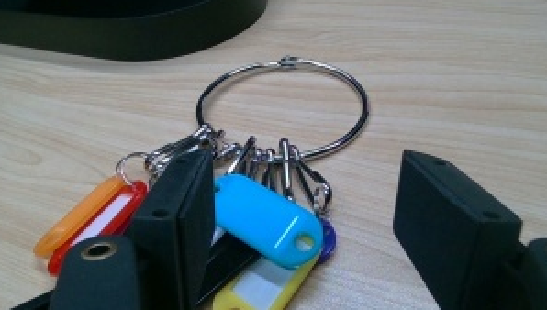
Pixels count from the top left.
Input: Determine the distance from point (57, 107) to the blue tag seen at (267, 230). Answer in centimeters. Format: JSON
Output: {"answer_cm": 17.3}
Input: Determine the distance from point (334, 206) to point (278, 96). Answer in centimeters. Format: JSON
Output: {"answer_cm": 8.3}
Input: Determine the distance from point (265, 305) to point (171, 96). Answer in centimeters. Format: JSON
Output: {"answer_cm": 14.6}
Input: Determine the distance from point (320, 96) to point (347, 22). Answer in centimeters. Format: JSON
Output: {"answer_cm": 8.7}
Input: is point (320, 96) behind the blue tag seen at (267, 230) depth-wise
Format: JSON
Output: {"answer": true}
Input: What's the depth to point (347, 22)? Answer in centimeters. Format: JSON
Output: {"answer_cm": 27.6}
